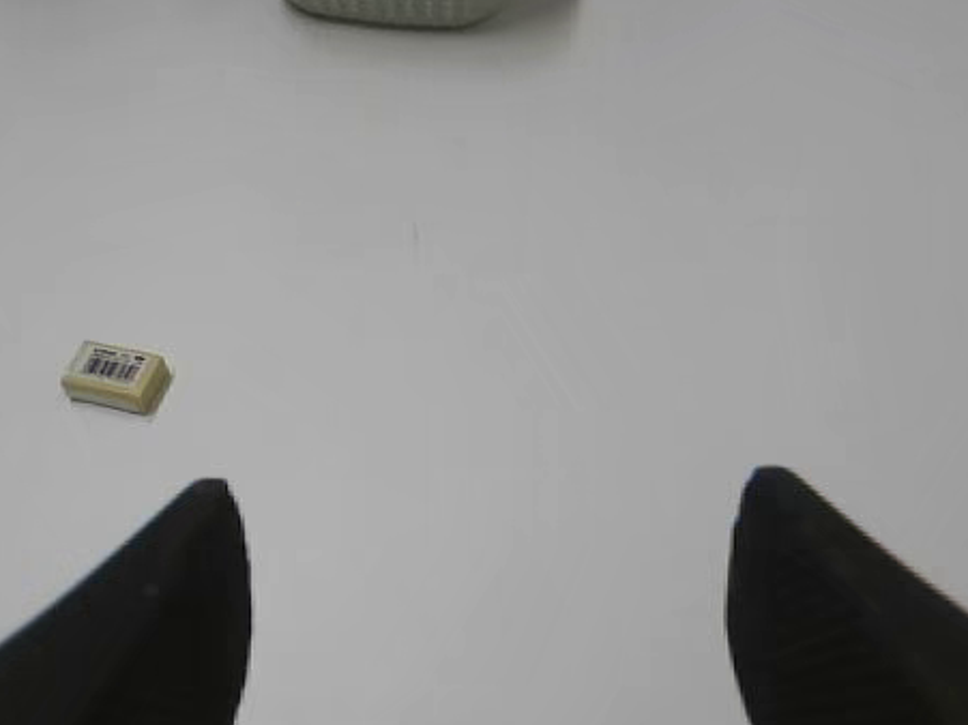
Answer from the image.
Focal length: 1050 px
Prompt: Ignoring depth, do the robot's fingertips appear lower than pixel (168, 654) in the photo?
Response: No.

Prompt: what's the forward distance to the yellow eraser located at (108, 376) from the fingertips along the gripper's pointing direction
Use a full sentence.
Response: Measured along the approach axis, the fingertips are short of the yellow eraser located at (108, 376) by 0.252 meters.

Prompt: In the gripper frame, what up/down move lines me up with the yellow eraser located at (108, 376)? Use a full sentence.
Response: The gripper's vertical error to the yellow eraser located at (108, 376), expressed in its own frame, is 0.100 meters down.

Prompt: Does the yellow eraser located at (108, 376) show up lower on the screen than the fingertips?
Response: No.

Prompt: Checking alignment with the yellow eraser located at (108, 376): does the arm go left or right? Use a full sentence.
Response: Aligning the TCP with the yellow eraser located at (108, 376) requires a shift to the left.

